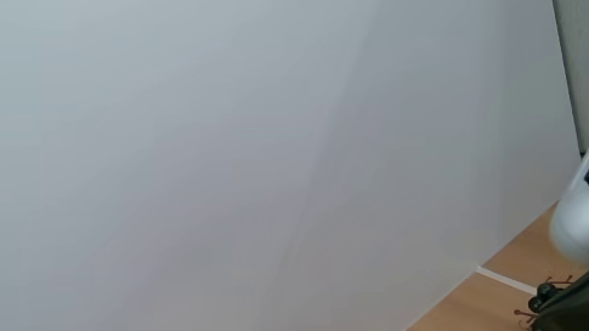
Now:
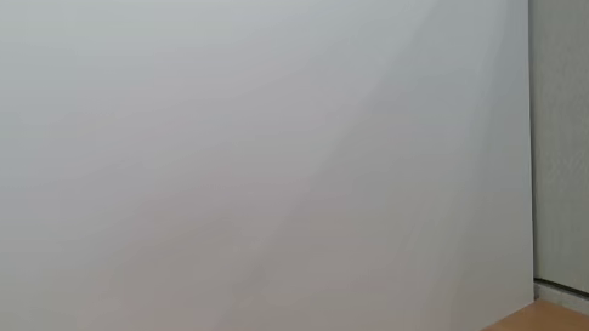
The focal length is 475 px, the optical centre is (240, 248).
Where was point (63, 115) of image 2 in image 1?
[72, 144]
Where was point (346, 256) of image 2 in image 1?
[382, 191]
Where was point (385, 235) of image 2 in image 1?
[416, 159]
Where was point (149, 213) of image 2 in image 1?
[181, 211]
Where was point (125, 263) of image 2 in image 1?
[172, 264]
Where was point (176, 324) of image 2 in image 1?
[235, 303]
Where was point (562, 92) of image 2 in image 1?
out of view
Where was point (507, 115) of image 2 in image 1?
out of view
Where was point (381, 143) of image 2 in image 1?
[391, 67]
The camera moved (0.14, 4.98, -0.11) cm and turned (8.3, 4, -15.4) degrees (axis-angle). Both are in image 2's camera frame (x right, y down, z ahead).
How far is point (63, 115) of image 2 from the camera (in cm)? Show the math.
Match in image 1: (72, 144)
Lens distortion: small
With the camera's turn undone = (72, 144) rotated by (-8.3, -4, 15.4) degrees = (64, 167)
Disparity in y = 167 - 115 = 52 px
Pixels from centre = 167 - 248 = -81 px
Depth = (focal length * move down - pixels from centre * move ahead) / disparity = (475 * 4.98 - (-81) * (-0.11)) / 52 = (2365.5 - 8.91) / 52 = 2356.59 / 52 = 45.3 cm
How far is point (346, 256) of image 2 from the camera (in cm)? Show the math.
Match in image 1: (382, 191)
Lens distortion: small
With the camera's turn undone = (382, 191) rotated by (-8.3, -4, 15.4) degrees = (347, 294)
Disparity in y = 294 - 256 = 38 px
Pixels from centre = 294 - 248 = 46 px
Depth = (focal length * move down - pixels from centre * move ahead) / disparity = (475 * 4.98 - 46 * (-0.11)) / 38 = (2365.5 - (-5.06)) / 38 = 2370.56 / 38 = 62.4 cm
